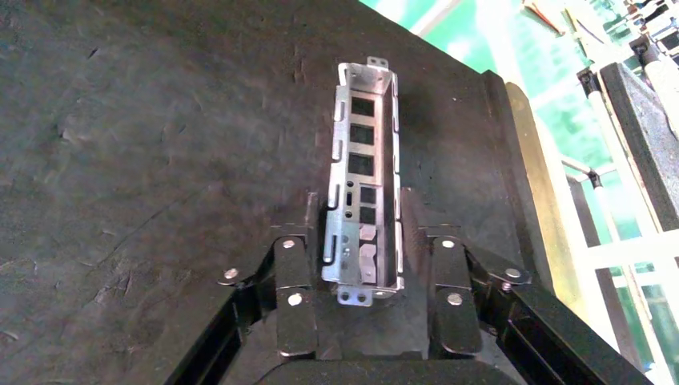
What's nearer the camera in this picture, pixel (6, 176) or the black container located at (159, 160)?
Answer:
pixel (6, 176)
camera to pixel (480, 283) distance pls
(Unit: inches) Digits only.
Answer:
4.2
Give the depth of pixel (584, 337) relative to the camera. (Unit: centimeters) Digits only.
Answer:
8.1
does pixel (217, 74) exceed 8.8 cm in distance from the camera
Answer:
yes
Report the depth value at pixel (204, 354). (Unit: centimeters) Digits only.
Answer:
8.4
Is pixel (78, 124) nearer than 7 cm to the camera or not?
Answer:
no
